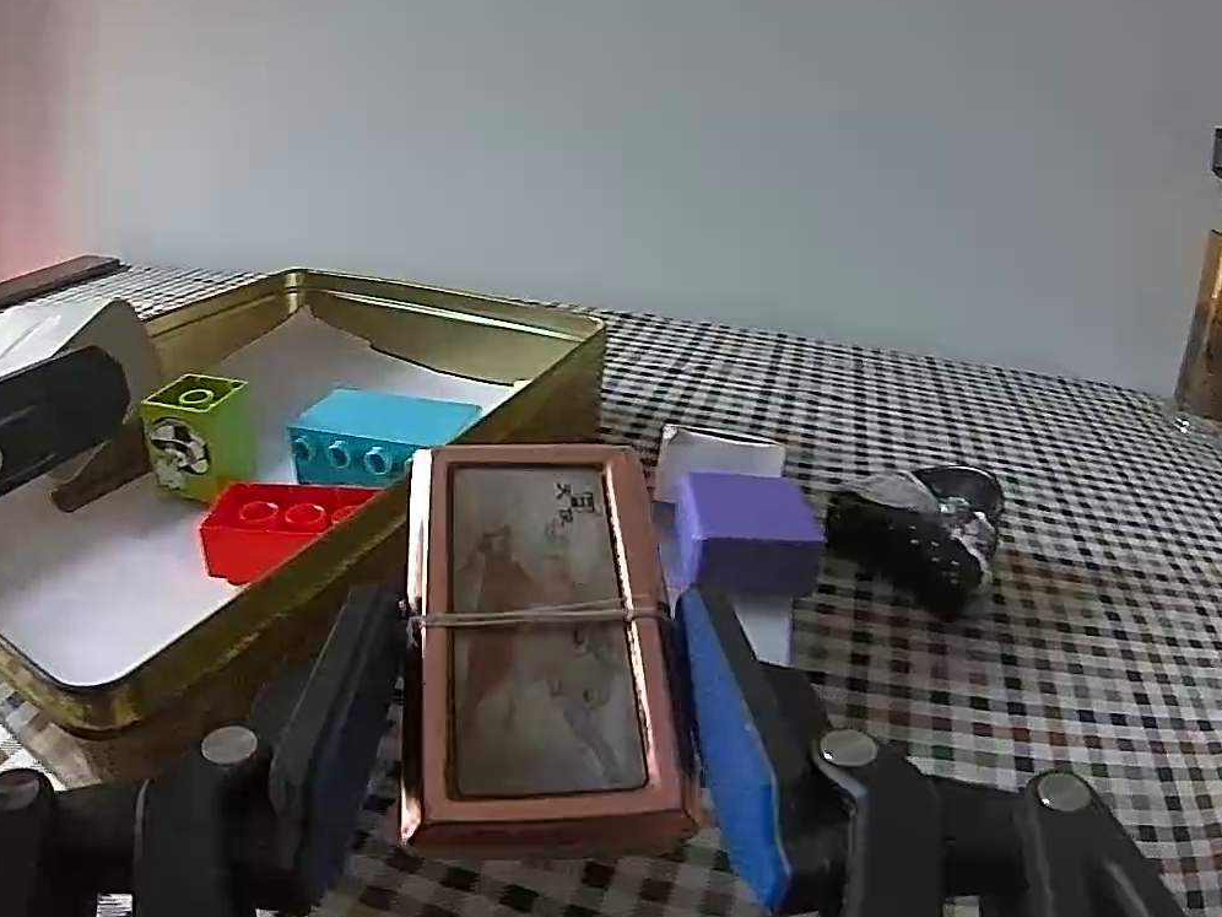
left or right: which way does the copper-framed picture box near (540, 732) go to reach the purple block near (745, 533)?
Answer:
Right.
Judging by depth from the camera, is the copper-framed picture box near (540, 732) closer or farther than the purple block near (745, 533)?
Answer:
Closer.
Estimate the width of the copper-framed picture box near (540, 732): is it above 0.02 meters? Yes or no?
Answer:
Yes.
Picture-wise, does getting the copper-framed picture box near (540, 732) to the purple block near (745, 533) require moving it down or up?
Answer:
Up.
